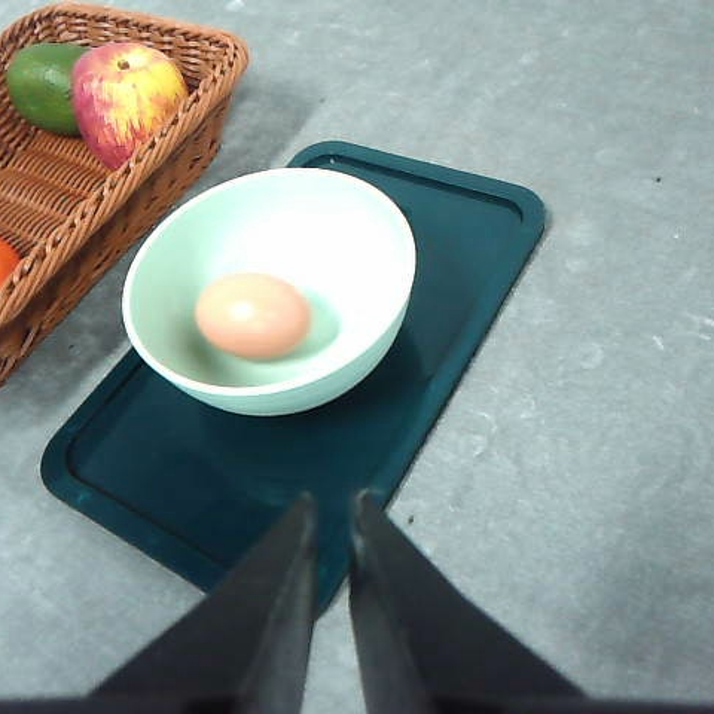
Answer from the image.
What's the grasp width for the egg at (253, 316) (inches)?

around 2.2 inches

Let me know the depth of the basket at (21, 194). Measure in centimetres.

around 45.1 centimetres

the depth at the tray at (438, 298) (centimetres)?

around 35.1 centimetres

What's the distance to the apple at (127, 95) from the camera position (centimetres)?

around 38.2 centimetres

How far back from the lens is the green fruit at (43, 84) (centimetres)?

around 43.0 centimetres

